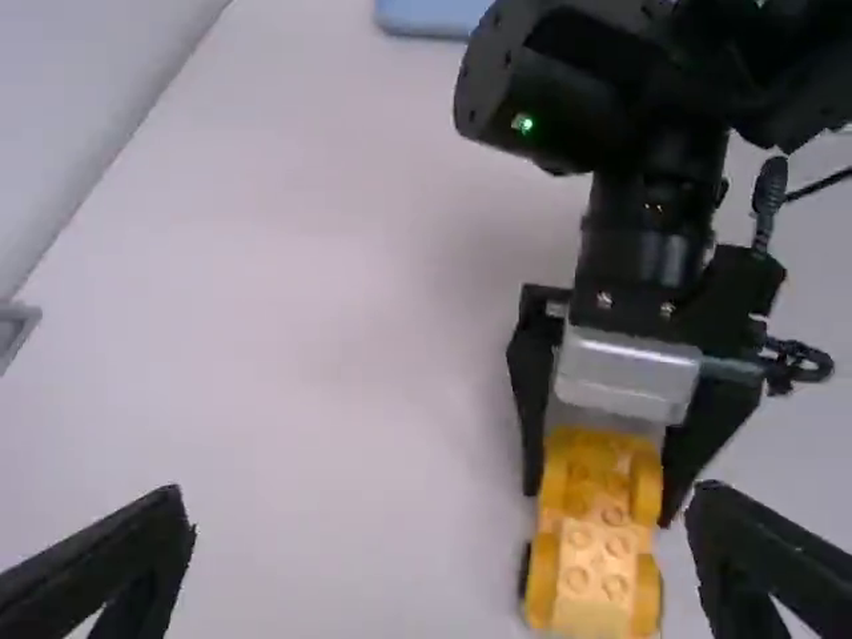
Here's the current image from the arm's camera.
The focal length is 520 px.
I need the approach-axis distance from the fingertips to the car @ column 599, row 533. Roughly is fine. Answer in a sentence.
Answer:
Moving straight along its axis, the tool tip reaches the level of the car @ column 599, row 533 after 9 cm.
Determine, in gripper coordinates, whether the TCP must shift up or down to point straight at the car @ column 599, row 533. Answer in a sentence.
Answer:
In the gripper's own frame, the vertical direction toward the car @ column 599, row 533 is down.
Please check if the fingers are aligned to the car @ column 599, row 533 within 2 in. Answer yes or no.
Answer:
No.
